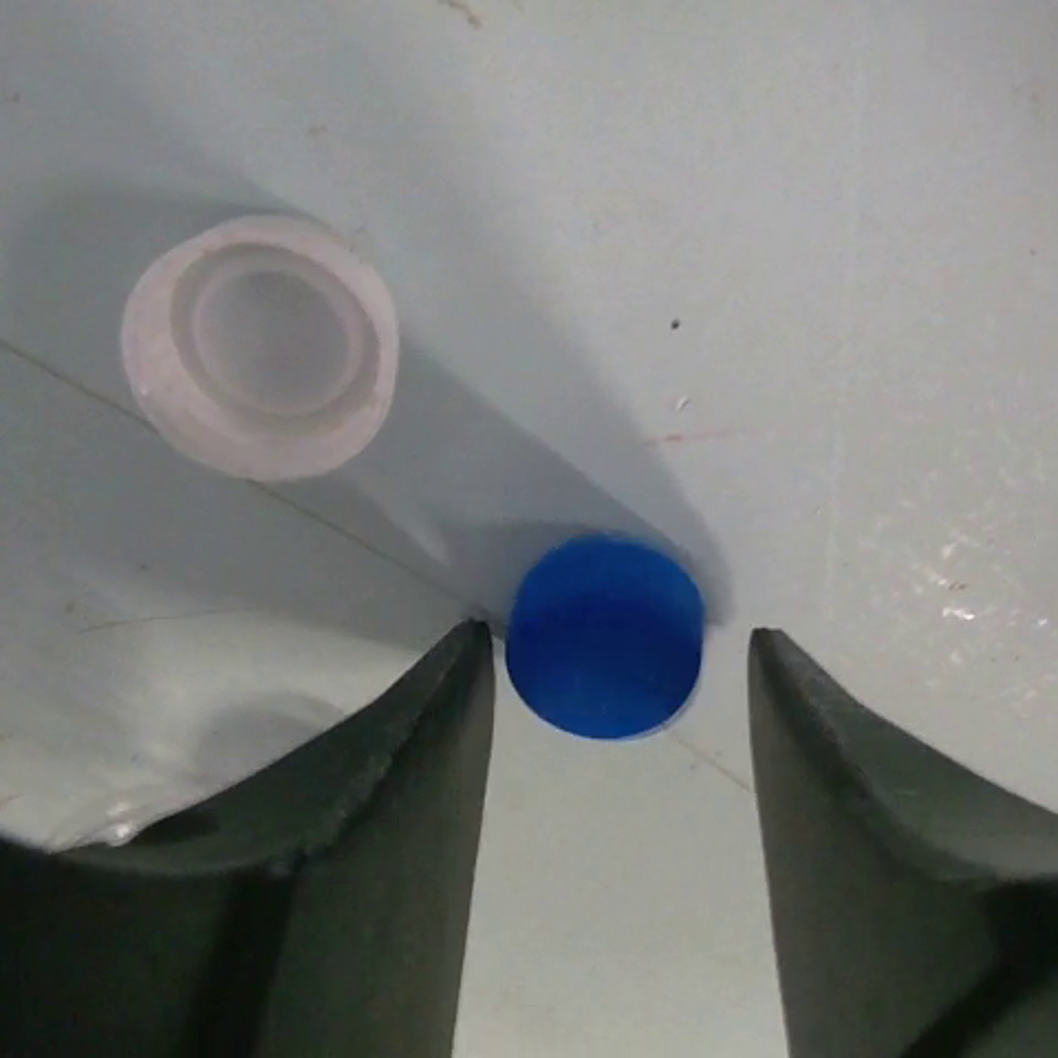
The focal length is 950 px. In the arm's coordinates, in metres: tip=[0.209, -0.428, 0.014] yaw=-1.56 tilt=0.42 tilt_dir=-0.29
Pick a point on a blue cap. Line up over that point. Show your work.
Blue cap: at (609, 600)
Spot straight below the gripper: (616, 643)
Error right in the image ≈ -0.002 m
Error up in the image ≈ 0.013 m
Image right, in the arm's axes = (cos(yaw), sin(yaw)) = (cos(-1.56), sin(-1.56)) = (0.011, -1.000)
Image up, in the arm's axes = (-sin(yaw), cos(yaw)) = (1.000, 0.011)
Move = error right * image right + error up * image up = -0.002 * (0.011, -1.000) + 0.013 * (1.000, 0.011) = (0.013, 0.002) m
Goal = tip + move = (0.209, -0.428) + (0.013, 0.002) = (0.222, -0.426) m
Distance to move = sqrt(0.013^2 + 0.002^2) = 0.013 m
Lined up to begin with (within 0.02 m)? 0.013 < 0.02, so yes
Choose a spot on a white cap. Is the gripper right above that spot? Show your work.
White cap: at (258, 325)
Spot straight below the gripper: (616, 643)
Error right in the image ≈ -0.044 m
Error up in the image ≈ 0.053 m
Image right, in the arm's axes = (cos(yaw), sin(yaw)) = (cos(-1.56), sin(-1.56)) = (0.011, -1.000)
Image up, in the arm's axes = (-sin(yaw), cos(yaw)) = (1.000, 0.011)
Move = error right * image right + error up * image up = -0.044 * (0.011, -1.000) + 0.053 * (1.000, 0.011) = (0.053, 0.045) m
Goal = tip + move = (0.209, -0.428) + (0.053, 0.045) = (0.262, -0.383) m
Distance to move = sqrt(0.053^2 + 0.045^2) = 0.070 m
Lined up (within 0.02 m)? 0.070 >= 0.02, so no
